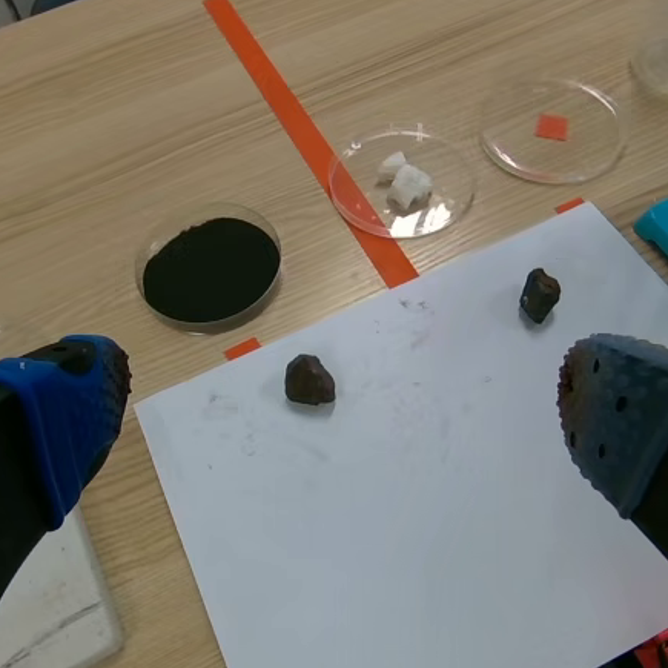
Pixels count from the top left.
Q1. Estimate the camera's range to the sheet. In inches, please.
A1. 11.4 inches.

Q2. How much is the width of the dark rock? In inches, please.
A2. 1.0 inches.

